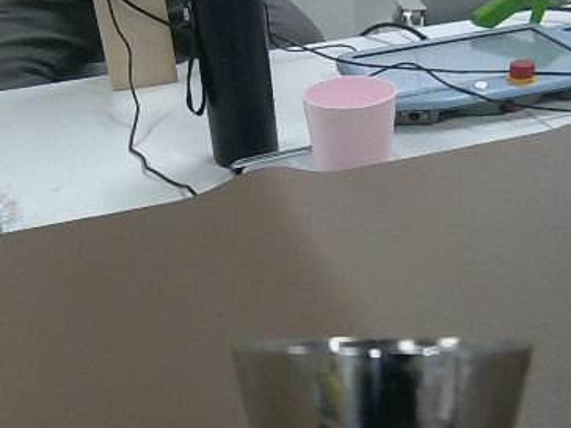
the spot at pixel (369, 409) camera depth ... 4.8 inches
the spot at pixel (16, 181) depth from viewpoint ... 31.2 inches
the spot at pixel (468, 259) distance to camera ... 15.1 inches
the spot at pixel (264, 104) camera depth ... 29.4 inches
lens-to-spot at pixel (261, 226) distance ... 17.1 inches
farther item, the spot at pixel (217, 173) vs the spot at pixel (60, 359) ... The spot at pixel (217, 173)
Distance (the spot at pixel (16, 181), the spot at pixel (261, 226)) ... 17.8 inches
